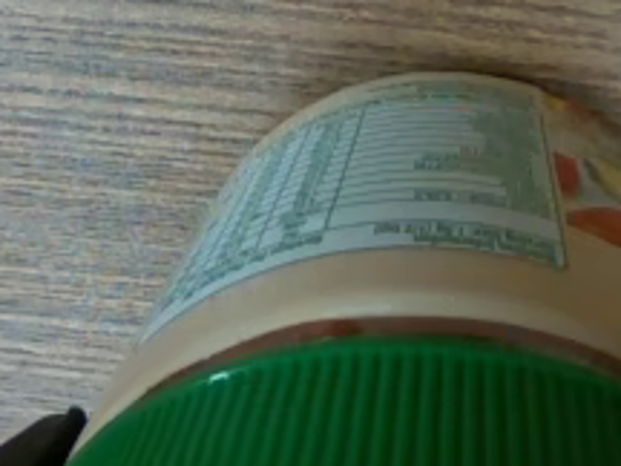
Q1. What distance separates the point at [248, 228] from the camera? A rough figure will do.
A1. 9 cm

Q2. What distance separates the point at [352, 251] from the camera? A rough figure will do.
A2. 7 cm

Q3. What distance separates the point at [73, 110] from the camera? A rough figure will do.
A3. 13 cm

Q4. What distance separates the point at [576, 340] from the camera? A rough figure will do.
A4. 6 cm

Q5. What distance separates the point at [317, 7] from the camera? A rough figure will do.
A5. 12 cm

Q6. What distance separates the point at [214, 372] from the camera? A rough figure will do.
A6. 7 cm

